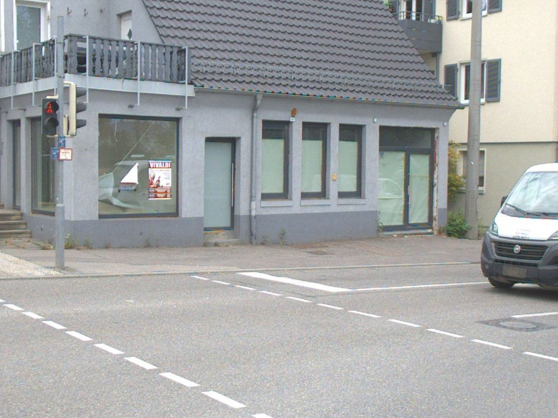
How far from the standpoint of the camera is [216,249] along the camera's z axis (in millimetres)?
18731

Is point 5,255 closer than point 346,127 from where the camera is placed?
Yes

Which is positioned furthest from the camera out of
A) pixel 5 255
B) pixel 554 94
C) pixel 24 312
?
pixel 554 94

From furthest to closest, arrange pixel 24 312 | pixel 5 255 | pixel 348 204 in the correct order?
pixel 348 204
pixel 5 255
pixel 24 312

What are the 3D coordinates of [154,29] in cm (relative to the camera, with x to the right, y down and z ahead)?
(-310, -424, 2033)

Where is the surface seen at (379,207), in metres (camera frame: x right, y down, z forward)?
(2.74, -0.04, 22.87)

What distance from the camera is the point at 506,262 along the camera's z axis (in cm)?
1406

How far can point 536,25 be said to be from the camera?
90.8ft

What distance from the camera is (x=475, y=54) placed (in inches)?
961

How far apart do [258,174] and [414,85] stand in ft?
21.3

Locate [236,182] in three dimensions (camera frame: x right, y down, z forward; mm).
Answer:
(-1027, -616, 20020)

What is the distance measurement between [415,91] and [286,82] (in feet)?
15.6

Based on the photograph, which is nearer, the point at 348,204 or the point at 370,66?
the point at 348,204

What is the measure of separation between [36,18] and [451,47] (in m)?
15.7

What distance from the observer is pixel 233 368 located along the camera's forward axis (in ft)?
24.6

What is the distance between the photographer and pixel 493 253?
14.2 metres

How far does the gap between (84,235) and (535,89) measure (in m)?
16.9

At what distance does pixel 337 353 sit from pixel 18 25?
50.3 feet

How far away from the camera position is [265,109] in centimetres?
2015

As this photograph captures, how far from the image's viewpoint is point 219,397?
20.9 feet

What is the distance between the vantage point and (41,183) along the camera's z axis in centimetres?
2146

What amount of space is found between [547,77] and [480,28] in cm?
433

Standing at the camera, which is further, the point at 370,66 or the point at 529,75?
the point at 529,75
